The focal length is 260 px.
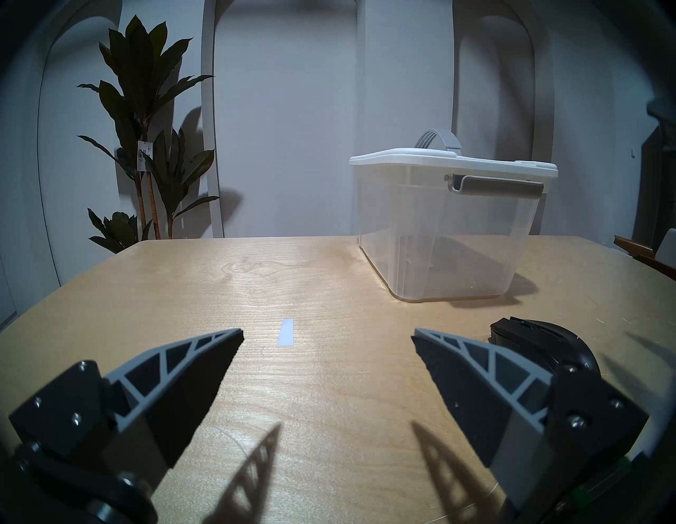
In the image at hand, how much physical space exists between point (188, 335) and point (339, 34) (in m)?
1.661

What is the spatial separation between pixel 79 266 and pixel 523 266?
7.538 feet

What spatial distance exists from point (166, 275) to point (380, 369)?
1.129ft

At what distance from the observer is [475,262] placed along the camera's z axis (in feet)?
0.967

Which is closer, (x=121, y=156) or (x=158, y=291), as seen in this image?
(x=158, y=291)

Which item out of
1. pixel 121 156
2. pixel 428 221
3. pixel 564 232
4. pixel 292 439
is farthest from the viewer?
pixel 564 232

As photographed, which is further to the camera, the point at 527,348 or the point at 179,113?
the point at 179,113

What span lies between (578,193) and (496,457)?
2.337m

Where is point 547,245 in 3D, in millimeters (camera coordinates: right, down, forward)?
(518, -37, 556)

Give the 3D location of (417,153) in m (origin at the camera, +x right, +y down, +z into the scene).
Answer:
(0.079, -0.101, 0.234)

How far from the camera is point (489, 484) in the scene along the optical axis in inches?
4.36

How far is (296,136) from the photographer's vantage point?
140.3 cm

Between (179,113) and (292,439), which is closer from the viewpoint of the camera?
(292,439)

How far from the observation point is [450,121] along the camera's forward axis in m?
1.308

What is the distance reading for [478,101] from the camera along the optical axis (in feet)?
4.819

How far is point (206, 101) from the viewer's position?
1184mm

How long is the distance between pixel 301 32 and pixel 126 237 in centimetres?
135.9

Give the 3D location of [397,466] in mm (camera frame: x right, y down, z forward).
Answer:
(35, 115, 128)

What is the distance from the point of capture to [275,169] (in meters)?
1.451

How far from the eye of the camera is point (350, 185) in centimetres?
152.0

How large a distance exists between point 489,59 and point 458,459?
211.0cm

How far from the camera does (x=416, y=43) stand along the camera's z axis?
115.7cm

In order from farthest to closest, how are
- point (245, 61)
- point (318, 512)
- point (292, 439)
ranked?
1. point (245, 61)
2. point (292, 439)
3. point (318, 512)
